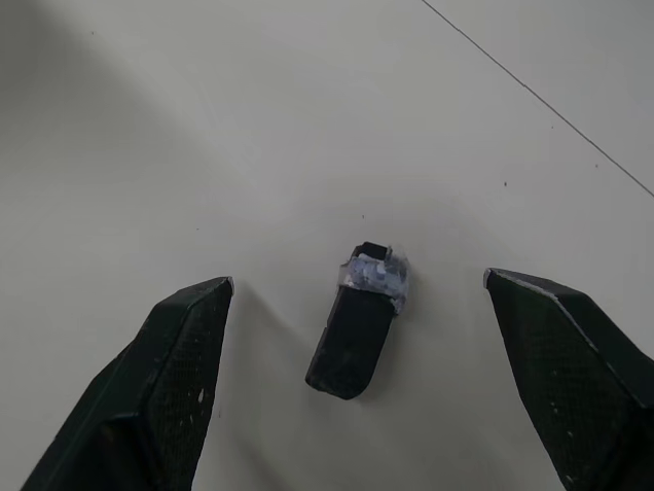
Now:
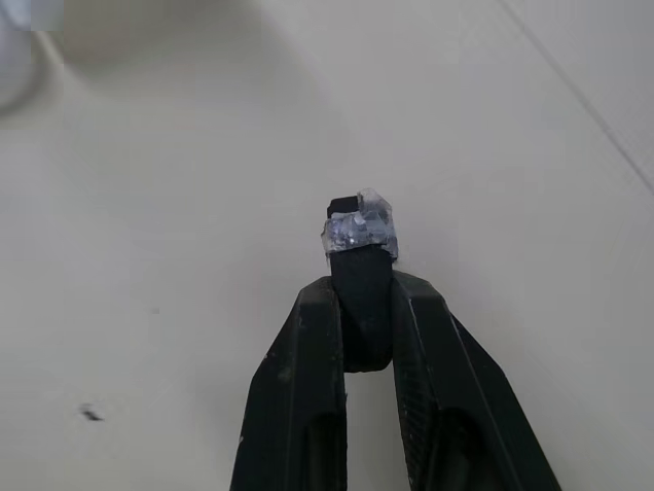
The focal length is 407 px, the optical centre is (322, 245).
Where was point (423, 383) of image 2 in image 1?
on the gripper
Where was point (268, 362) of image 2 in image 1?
on the gripper
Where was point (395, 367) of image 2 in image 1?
on the gripper
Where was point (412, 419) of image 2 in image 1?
on the gripper
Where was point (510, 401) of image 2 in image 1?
on the gripper
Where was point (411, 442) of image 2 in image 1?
on the gripper
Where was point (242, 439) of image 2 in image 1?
on the gripper
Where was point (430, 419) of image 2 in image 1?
on the gripper
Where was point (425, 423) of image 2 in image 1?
on the gripper
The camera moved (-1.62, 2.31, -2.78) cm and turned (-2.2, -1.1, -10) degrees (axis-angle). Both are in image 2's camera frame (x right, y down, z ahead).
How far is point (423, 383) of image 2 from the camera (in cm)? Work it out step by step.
Match in image 1: it moves with the camera, so can't triangulate
Depth by eye ≈ 6.5 cm
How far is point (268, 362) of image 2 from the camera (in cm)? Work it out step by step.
Match in image 1: it moves with the camera, so can't triangulate
Depth by eye ≈ 6.9 cm
